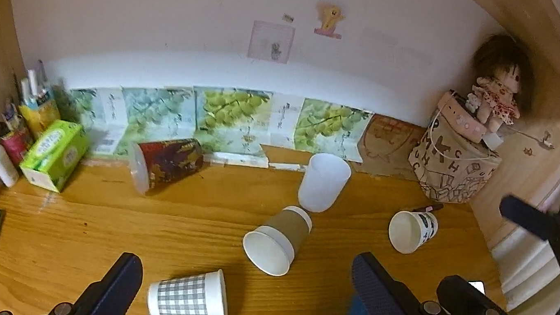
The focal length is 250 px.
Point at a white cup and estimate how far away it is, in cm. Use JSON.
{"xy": [322, 182], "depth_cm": 35.8}
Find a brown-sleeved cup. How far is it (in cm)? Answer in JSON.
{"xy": [277, 240], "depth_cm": 29.7}
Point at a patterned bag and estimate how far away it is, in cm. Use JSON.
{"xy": [453, 163], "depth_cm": 38.8}
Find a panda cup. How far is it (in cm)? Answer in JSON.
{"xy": [412, 231], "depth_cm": 34.4}
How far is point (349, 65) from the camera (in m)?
0.40
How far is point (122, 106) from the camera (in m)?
0.47
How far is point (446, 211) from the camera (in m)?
0.45
